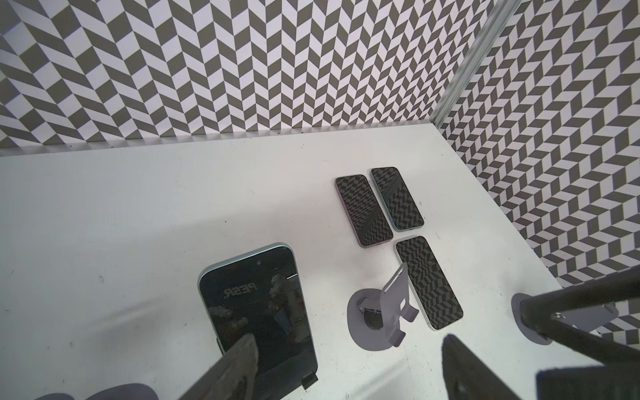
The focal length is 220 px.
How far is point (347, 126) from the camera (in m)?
0.589
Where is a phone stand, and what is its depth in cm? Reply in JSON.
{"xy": [383, 306], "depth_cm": 25.3}
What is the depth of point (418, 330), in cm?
35.0
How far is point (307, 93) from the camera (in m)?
0.479
